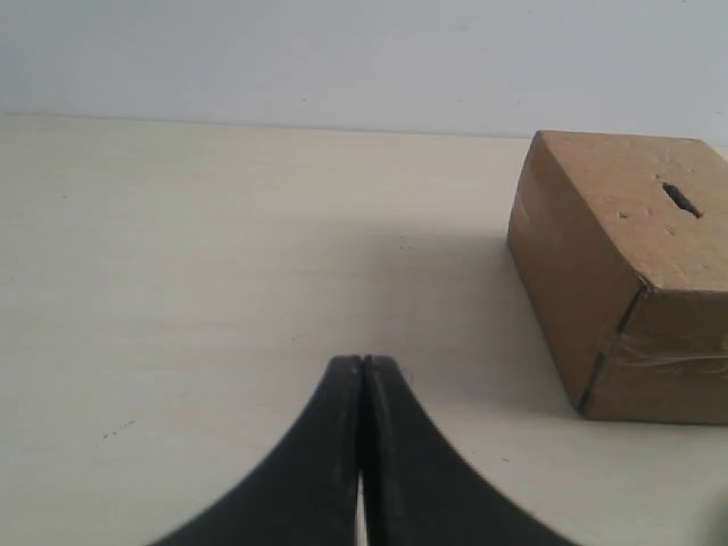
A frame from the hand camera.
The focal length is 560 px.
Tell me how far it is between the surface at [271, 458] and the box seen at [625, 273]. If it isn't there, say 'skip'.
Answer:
about 23.3 cm
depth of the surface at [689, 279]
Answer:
about 25.9 cm
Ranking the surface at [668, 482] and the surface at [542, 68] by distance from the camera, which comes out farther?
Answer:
the surface at [542, 68]
